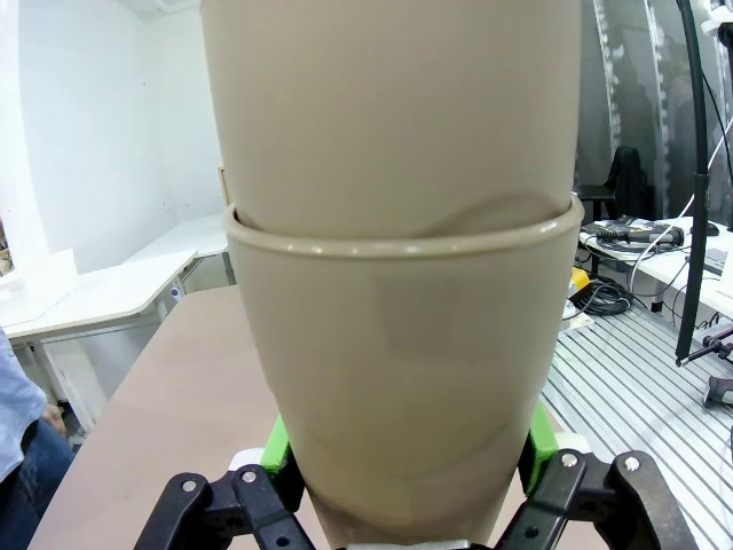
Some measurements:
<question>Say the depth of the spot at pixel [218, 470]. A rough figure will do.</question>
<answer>41 centimeters.</answer>
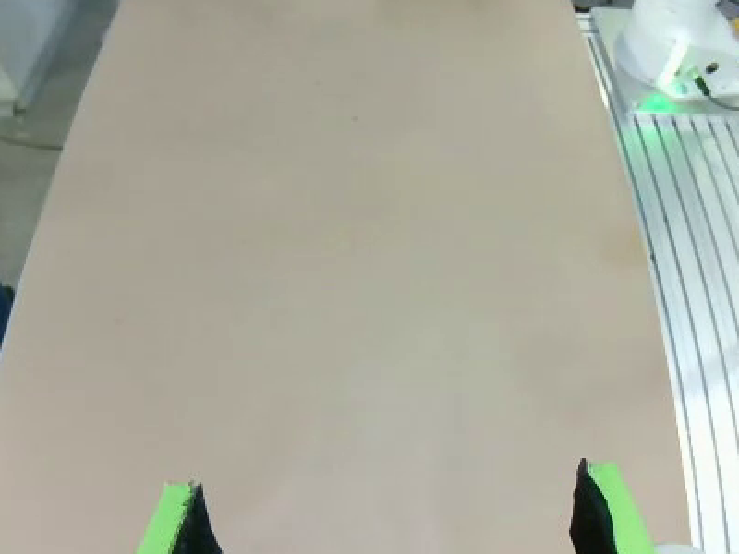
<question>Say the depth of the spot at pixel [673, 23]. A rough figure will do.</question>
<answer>81 centimeters.</answer>
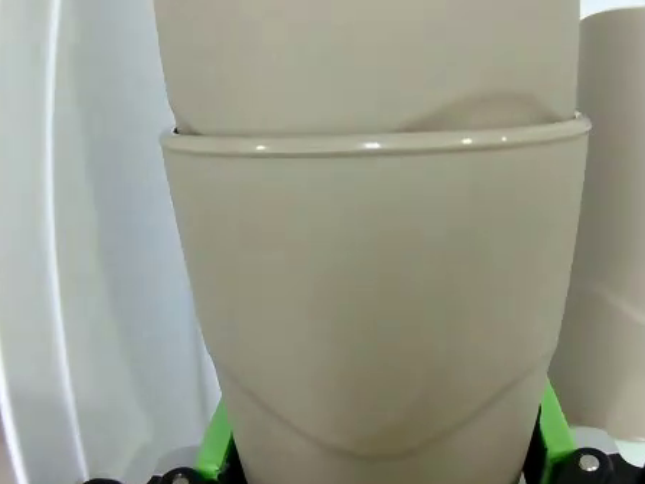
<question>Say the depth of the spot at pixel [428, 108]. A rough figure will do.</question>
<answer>6 centimeters.</answer>
